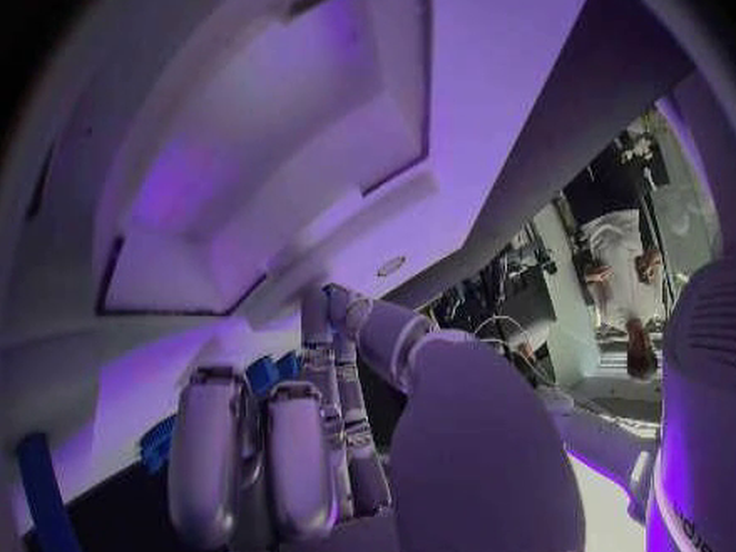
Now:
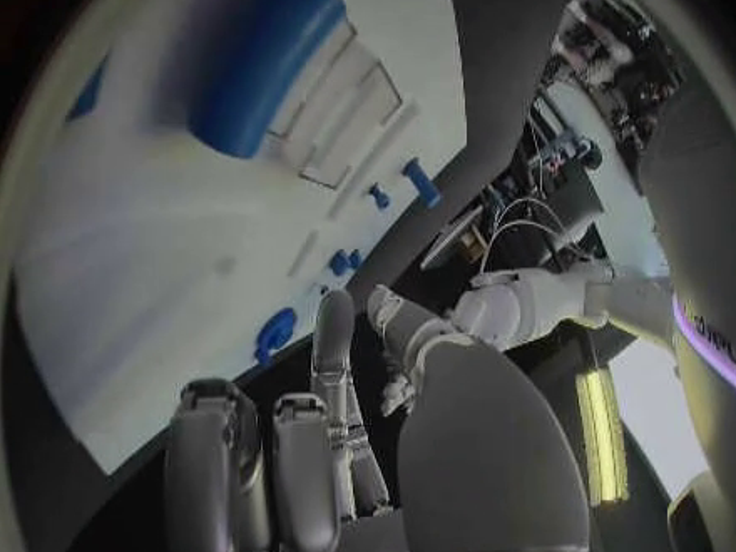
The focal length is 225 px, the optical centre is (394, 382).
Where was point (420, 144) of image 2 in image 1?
[412, 238]
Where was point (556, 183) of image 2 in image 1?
[516, 287]
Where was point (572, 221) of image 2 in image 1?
[529, 322]
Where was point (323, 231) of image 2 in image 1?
[233, 340]
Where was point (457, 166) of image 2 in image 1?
[440, 267]
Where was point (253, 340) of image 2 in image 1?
[137, 444]
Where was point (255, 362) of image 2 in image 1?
[146, 456]
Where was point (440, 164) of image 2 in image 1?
[425, 264]
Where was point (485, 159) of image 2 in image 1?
[468, 262]
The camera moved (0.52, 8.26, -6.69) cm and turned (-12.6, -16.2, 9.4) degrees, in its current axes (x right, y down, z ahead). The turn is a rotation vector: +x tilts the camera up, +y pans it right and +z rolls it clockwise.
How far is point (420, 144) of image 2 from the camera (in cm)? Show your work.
In image 1: (412, 238)
Lens distortion: too large to triangulate
Estimated depth ≈ 17.3 cm
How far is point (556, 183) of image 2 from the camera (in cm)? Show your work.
In image 1: (516, 287)
Lens distortion: too large to triangulate
Estimated depth ≈ 99.6 cm
